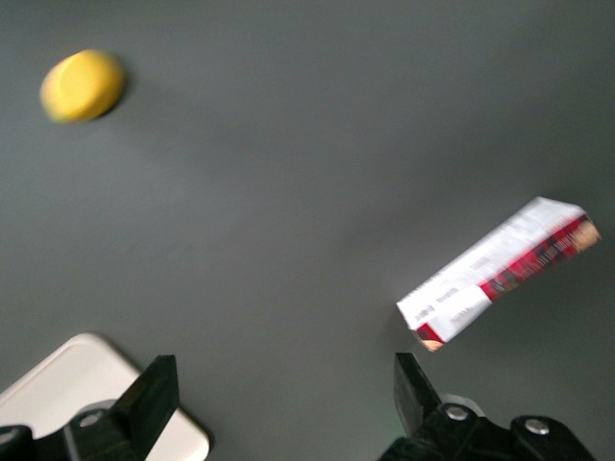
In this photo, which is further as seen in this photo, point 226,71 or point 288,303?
point 288,303

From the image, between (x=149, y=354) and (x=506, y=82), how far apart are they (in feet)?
1.974

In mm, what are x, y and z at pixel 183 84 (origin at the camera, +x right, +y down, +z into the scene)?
(-153, -182, 446)

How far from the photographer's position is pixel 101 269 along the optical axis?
50.0cm

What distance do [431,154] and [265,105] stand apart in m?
0.219

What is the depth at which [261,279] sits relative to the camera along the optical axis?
20.10 inches

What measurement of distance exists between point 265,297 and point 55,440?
416 millimetres

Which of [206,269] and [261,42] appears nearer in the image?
[261,42]

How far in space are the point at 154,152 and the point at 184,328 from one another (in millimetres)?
245

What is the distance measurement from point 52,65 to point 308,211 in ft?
1.150

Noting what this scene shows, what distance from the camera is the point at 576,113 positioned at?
470 mm

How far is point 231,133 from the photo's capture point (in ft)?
1.517

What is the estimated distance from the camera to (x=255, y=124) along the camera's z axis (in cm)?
46.0

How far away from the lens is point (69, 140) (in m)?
0.458

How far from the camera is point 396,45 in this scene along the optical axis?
0.443 metres

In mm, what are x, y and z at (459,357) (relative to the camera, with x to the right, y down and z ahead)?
(217, 178, 539)

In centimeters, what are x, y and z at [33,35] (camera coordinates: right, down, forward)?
(-32.0, -23.2, 43.0)

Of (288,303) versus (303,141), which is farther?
(288,303)

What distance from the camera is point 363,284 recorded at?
20.38 inches

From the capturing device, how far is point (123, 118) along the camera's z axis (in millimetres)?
454

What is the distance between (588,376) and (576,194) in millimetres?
283
